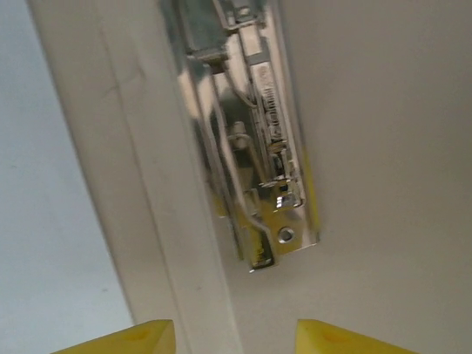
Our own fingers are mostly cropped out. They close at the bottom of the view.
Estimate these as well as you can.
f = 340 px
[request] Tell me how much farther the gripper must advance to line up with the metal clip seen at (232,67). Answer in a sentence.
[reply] The along-axis distance from the fingertips to the metal clip works out to 5 cm.
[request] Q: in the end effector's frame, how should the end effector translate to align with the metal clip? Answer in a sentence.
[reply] To face the metal clip head-on, the hand should translate 0 cm to the left and 7 cm up.
